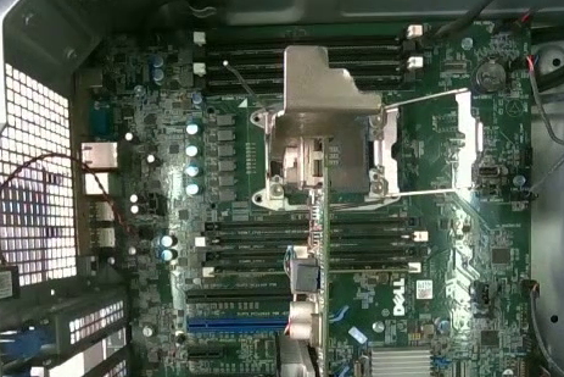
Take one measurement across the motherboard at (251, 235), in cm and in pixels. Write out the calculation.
Physical size ≈ 29.5 cm
Endpoints: (93, 235), (529, 235)
Size in pixels = 529 - 93 = 436 px
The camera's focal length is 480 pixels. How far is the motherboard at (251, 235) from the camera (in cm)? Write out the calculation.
Distance = focal length * physical size / size in pixels = 480 * 29.5 / 436 = 32.5 cm
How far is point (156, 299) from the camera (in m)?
0.338
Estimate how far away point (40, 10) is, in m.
0.222
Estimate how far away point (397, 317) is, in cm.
33.2
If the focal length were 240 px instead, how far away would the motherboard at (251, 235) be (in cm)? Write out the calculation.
Distance = focal length * physical size / size in pixels = 240 * 29.5 / 436 = 16.2 cm
